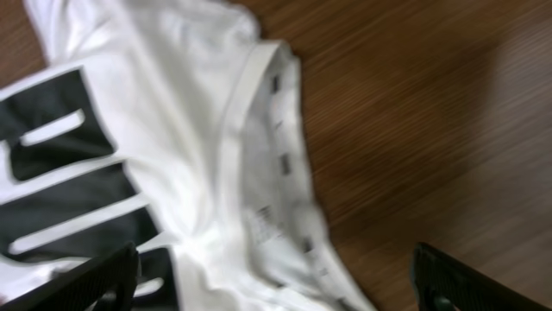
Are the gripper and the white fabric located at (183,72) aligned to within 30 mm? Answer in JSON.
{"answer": false}
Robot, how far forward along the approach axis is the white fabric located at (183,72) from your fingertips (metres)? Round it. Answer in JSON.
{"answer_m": 0.13}
